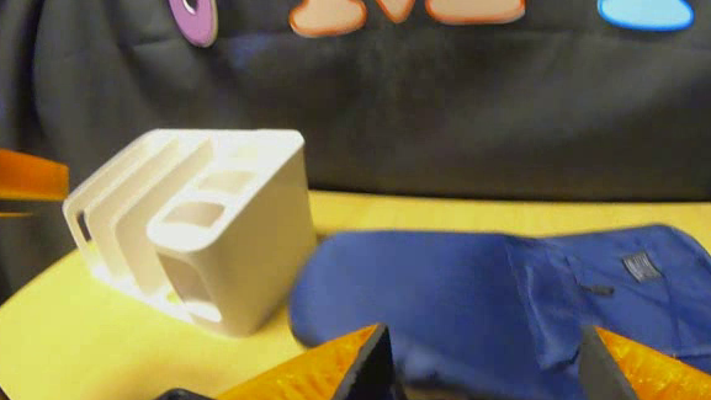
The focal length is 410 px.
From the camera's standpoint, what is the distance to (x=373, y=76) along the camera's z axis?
0.600 metres

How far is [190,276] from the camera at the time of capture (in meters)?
0.352

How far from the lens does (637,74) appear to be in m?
0.461

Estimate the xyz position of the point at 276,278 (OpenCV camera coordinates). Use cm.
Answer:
(-9.1, 9.7, 42.4)

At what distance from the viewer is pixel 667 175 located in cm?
51.9

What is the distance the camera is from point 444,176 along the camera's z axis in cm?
65.3

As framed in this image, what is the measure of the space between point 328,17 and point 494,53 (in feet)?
0.880

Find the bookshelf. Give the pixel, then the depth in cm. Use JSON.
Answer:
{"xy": [205, 238], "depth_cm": 32.0}

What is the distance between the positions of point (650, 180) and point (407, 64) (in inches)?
18.71

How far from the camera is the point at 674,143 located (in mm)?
488

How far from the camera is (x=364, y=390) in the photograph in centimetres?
11.2

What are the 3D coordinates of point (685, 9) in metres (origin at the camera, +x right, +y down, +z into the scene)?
(0.481, -0.342, 0.376)

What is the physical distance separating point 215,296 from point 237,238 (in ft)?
0.223

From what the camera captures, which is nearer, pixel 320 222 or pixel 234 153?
pixel 234 153

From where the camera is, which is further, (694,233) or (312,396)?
(694,233)

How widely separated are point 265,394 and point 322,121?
61.0cm

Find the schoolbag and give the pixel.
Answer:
(519, 305)

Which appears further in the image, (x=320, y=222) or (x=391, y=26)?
(x=320, y=222)

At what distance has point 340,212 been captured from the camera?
67.0 cm
